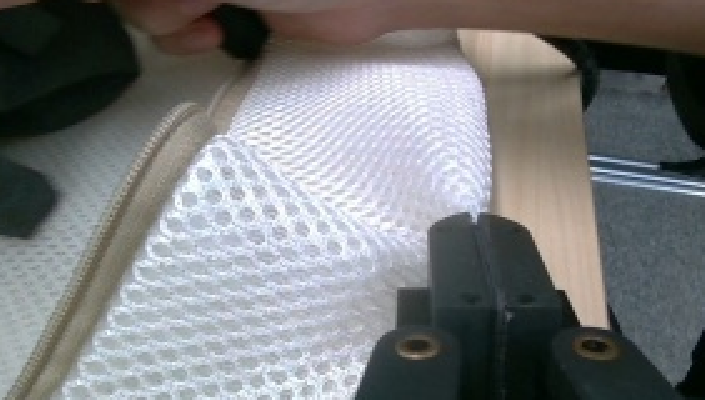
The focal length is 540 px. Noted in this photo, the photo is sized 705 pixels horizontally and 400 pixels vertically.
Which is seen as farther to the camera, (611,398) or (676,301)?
(676,301)

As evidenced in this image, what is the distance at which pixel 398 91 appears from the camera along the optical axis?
0.597 feet

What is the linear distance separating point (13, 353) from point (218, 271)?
68mm

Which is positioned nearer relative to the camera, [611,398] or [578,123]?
[611,398]

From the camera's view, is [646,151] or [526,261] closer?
[526,261]

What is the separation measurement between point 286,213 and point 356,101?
70 millimetres

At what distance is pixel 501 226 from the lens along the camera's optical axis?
111 mm

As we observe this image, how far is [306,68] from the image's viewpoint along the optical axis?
193mm

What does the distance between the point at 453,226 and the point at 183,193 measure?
0.056 metres

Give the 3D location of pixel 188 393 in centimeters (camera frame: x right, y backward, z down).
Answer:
(-3.2, -11.0, 3.8)

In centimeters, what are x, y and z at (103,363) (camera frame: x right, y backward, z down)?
(-4.6, -10.7, 3.1)

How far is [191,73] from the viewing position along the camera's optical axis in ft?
0.726

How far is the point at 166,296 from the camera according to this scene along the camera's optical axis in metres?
0.112

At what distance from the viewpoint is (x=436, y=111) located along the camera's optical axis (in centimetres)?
17.4

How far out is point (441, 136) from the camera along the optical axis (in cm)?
16.5

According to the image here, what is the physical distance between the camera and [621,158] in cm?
115.3

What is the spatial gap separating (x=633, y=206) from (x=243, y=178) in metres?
1.123

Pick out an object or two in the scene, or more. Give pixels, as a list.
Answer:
- white mesh [306,251]
